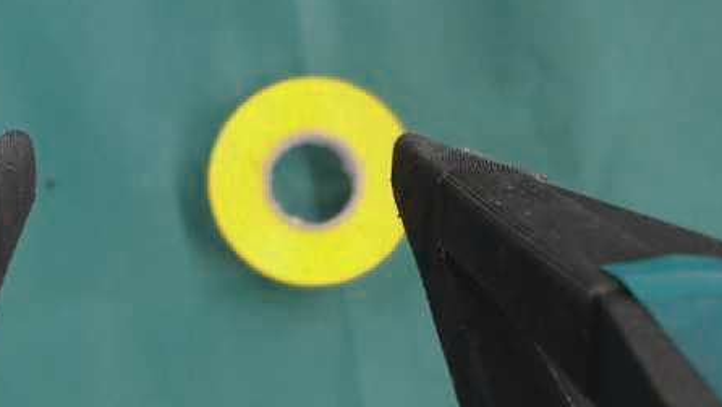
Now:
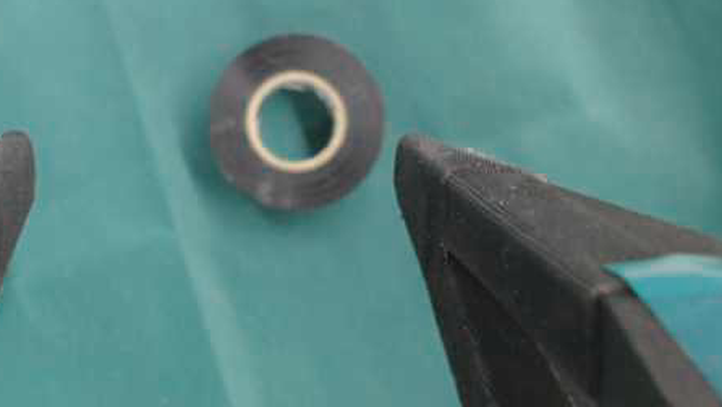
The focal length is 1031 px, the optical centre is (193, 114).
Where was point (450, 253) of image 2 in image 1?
on the gripper
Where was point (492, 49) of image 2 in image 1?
out of view
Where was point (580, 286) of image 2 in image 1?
on the gripper
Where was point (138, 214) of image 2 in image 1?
out of view
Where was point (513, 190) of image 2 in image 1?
on the gripper
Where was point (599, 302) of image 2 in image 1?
on the gripper
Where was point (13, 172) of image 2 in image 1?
on the gripper
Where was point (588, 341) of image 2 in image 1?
on the gripper
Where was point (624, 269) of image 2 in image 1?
on the gripper
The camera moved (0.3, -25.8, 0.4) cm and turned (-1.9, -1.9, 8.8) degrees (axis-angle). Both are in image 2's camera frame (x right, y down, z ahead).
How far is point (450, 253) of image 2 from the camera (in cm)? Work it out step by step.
In image 1: it moves with the camera, so can't triangulate
Depth by eye ≈ 14.1 cm
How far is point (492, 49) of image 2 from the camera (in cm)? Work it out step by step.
In image 1: out of view, so can't triangulate
Depth by eye ≈ 40.9 cm
